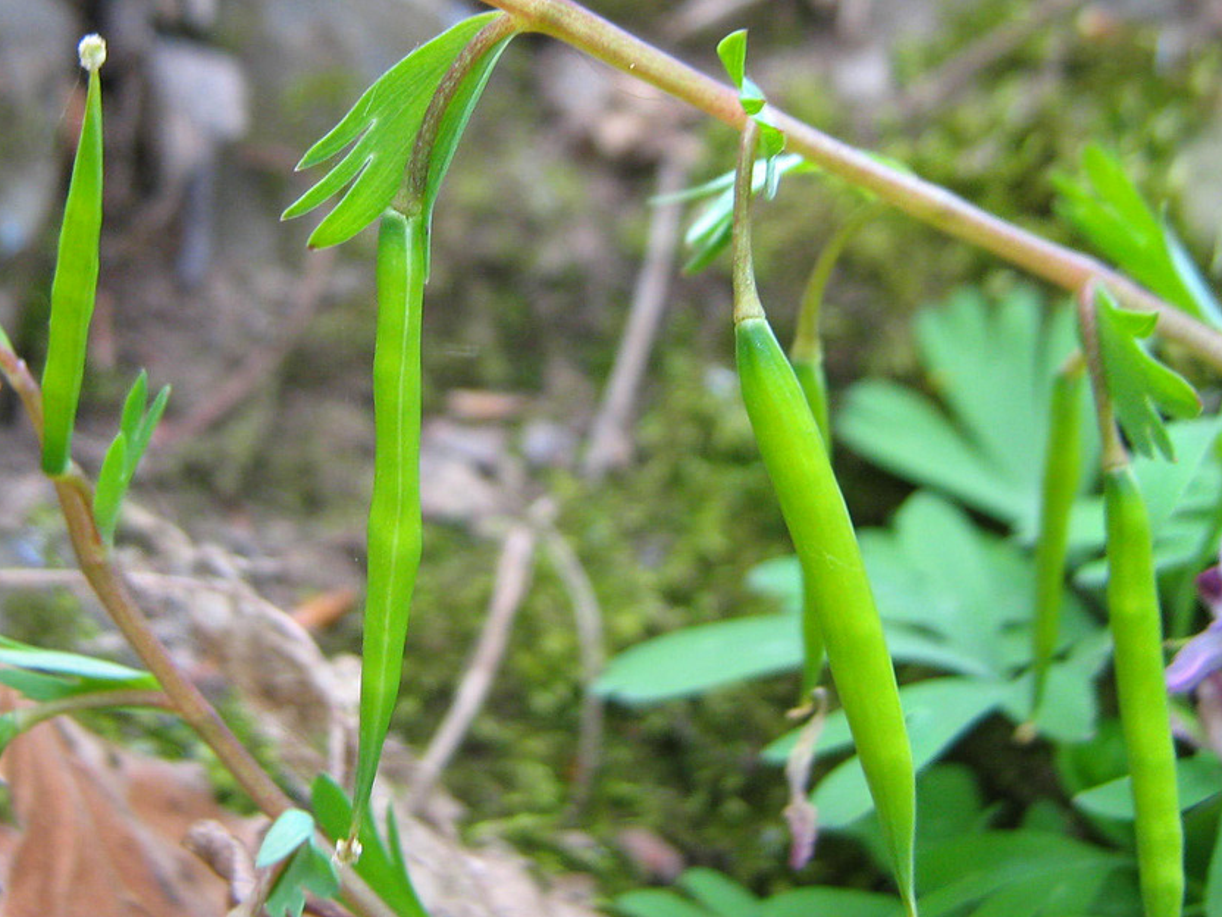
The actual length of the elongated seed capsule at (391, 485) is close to 2 cm.
